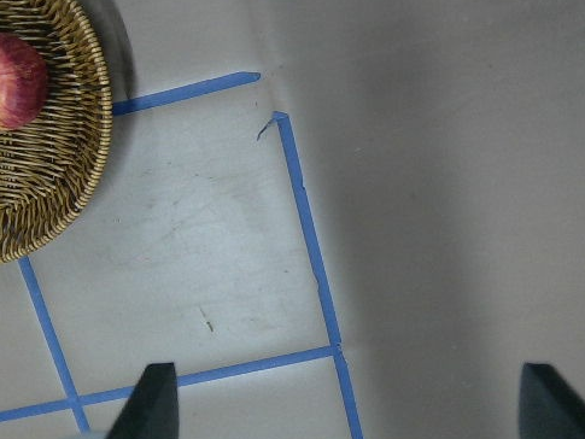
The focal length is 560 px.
From where this photo was taken, how far away is the point at (311, 75)? (in cm) Digits only. Answer: 41.3
From where this photo was taken, how far away is the point at (261, 186)? (in cm) Digits only. Answer: 43.6
From where this photo was taken, how far away is the point at (156, 120)? (in cm) Digits only. Answer: 42.4
From where this photo was taken, how far away is the point at (88, 17)? (in cm) Digits only. Answer: 40.5
From where this photo was taken, how far away is the point at (364, 408)? (in cm) Digits only. Answer: 48.7
From where this photo was taken, how far away is the point at (164, 138)? (in cm) Digits only. Answer: 42.8
In this image, is the point at (218, 16) over 98 centimetres away from the camera? Write 1 for yes and 0 for no. Answer: 0
